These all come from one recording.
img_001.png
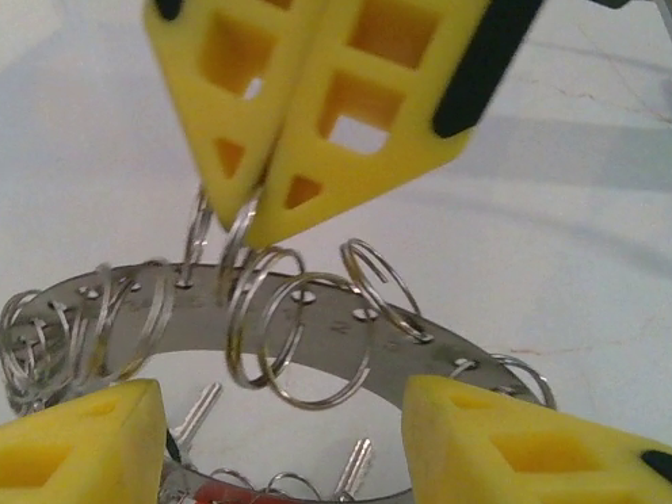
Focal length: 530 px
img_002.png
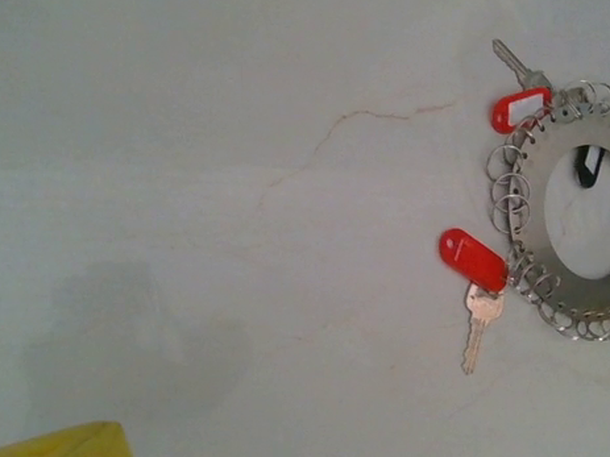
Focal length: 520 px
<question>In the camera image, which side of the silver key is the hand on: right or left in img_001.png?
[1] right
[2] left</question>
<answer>[1] right</answer>
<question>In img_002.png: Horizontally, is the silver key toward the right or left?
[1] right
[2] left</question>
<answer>[1] right</answer>
